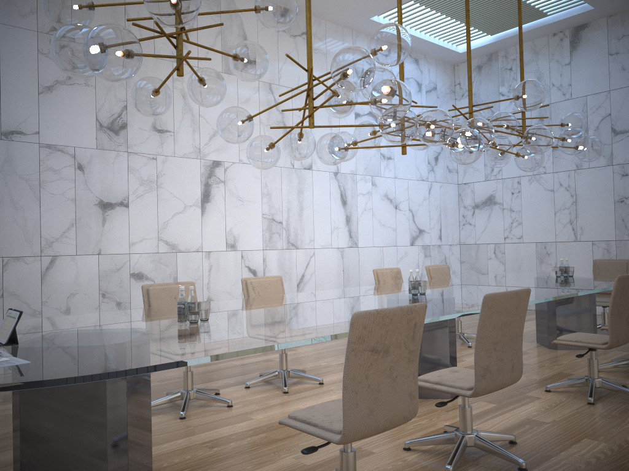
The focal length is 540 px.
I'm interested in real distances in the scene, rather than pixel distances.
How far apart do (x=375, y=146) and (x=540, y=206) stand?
6.41m

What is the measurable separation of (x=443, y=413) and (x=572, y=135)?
315cm

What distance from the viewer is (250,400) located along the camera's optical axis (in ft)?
14.9

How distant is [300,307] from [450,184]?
25.9ft

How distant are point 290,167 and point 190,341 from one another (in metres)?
5.99

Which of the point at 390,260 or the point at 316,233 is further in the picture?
the point at 390,260

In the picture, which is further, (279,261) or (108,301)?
(279,261)

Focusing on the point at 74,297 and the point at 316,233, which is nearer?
the point at 74,297

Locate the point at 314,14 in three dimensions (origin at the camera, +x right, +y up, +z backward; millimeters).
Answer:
(5, 3539, -8706)

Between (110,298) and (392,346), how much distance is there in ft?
16.2

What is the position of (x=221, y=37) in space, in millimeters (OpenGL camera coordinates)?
(-1304, 2776, -7634)

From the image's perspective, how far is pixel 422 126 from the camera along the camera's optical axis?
4.02 m

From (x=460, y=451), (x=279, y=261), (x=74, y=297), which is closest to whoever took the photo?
(x=460, y=451)

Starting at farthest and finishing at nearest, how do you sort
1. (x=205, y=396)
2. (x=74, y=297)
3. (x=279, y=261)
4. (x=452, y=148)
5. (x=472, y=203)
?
(x=472, y=203) > (x=279, y=261) > (x=74, y=297) > (x=205, y=396) > (x=452, y=148)

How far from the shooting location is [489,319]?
2.96 metres

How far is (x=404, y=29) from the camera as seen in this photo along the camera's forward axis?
363 cm

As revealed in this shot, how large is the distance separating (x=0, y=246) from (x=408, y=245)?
6.74 meters

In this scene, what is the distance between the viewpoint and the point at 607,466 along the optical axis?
9.96 feet

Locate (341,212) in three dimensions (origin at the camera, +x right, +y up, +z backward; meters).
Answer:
(0.44, 0.38, -9.05)

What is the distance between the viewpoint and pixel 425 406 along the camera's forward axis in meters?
4.24

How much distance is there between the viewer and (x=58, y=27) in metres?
3.22

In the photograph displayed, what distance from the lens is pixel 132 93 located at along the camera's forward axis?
12.4ft

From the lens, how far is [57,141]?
615 centimetres
